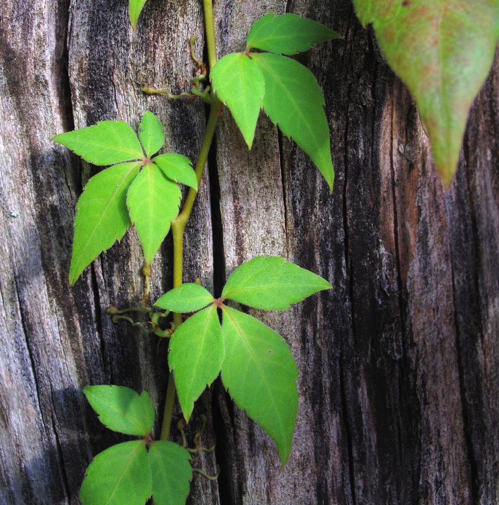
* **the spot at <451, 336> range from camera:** 32 cm
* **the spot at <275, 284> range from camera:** 28 cm
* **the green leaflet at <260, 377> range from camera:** 28 cm
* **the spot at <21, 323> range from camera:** 32 cm
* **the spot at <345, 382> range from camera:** 32 cm
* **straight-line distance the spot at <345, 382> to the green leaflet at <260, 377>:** 5 cm
